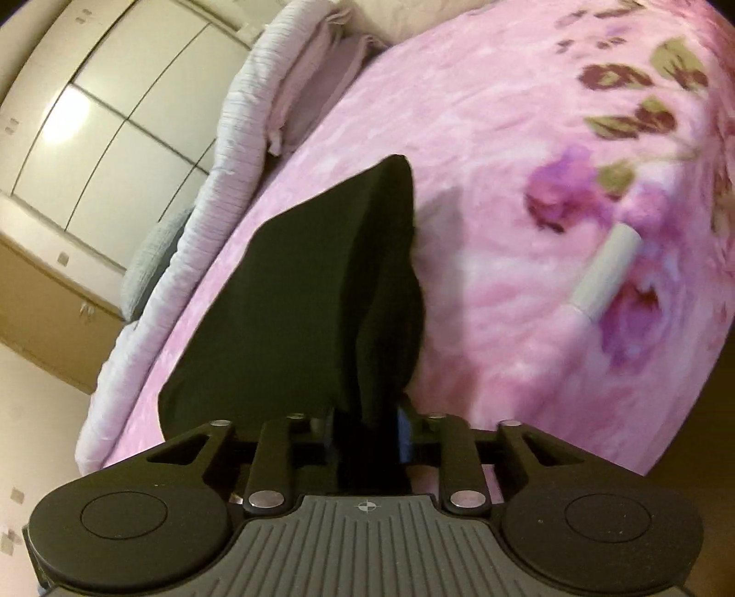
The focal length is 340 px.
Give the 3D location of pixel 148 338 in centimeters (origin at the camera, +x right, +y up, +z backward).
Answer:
(-60.2, -5.7, -82.1)

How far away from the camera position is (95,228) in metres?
1.48

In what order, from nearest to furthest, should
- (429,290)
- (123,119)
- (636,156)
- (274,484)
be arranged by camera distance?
(274,484)
(636,156)
(429,290)
(123,119)

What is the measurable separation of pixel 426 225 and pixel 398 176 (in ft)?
0.22

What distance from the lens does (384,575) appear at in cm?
3.9

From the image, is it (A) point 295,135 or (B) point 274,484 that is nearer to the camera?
(B) point 274,484

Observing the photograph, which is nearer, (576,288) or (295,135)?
(576,288)

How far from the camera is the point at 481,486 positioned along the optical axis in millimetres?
60

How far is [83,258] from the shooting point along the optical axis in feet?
4.88

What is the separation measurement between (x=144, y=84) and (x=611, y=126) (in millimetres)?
2119

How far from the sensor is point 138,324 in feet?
2.77

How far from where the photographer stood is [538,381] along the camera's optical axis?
0.13m

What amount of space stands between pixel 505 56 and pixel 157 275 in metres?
0.91

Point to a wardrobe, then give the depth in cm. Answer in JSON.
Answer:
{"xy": [115, 115], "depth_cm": 126.5}

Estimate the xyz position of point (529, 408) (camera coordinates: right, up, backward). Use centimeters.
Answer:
(7.2, -3.9, -13.3)

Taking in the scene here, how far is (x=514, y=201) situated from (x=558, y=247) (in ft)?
0.16

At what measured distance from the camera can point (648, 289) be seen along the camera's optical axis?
12.8 centimetres

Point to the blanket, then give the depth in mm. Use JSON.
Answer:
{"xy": [505, 137], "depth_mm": 216}

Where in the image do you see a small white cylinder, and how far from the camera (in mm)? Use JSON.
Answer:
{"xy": [606, 271], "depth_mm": 123}

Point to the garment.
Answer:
(299,298)

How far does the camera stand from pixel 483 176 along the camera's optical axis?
21.6cm
